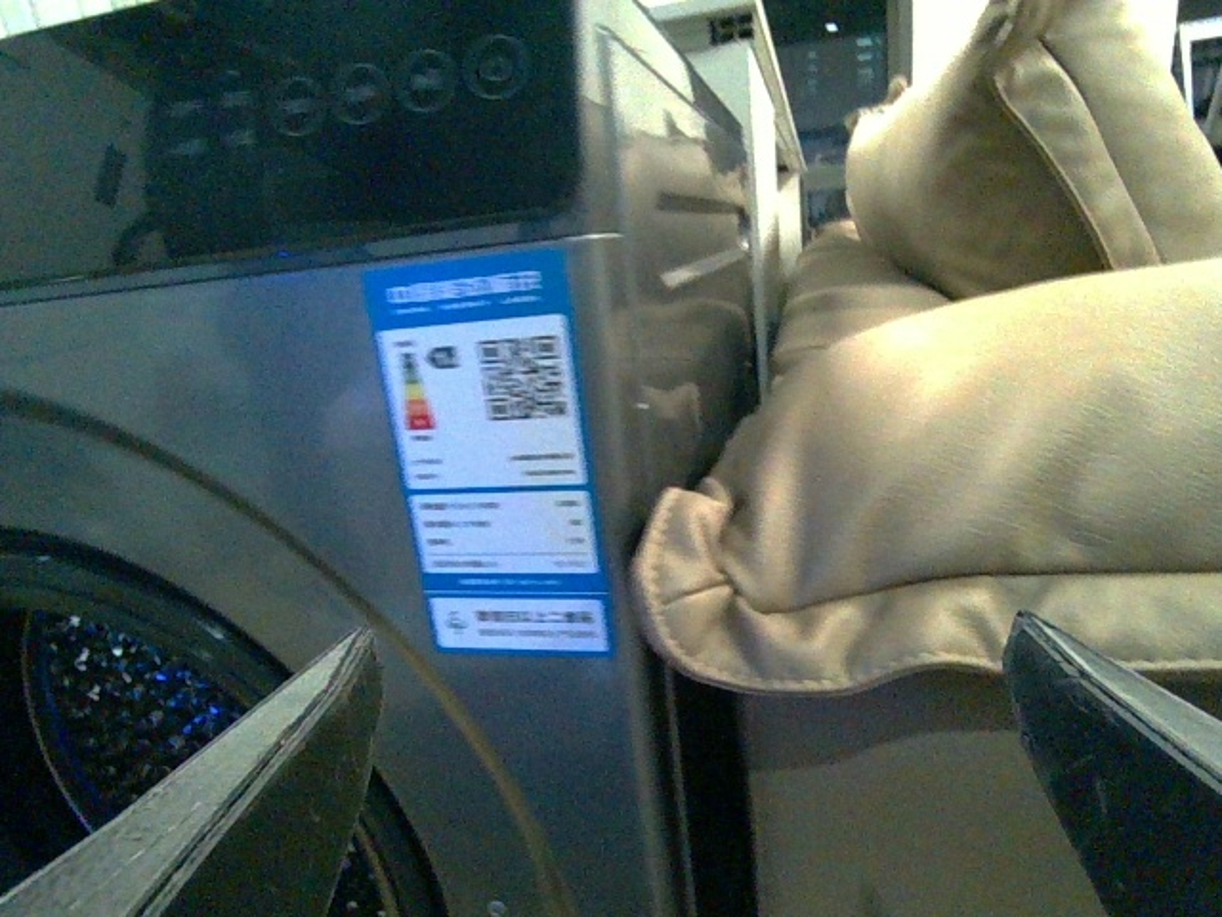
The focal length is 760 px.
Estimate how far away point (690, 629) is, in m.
0.226
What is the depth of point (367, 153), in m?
0.225
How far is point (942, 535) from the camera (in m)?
0.228
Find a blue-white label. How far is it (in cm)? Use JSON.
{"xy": [499, 449], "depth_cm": 24.1}
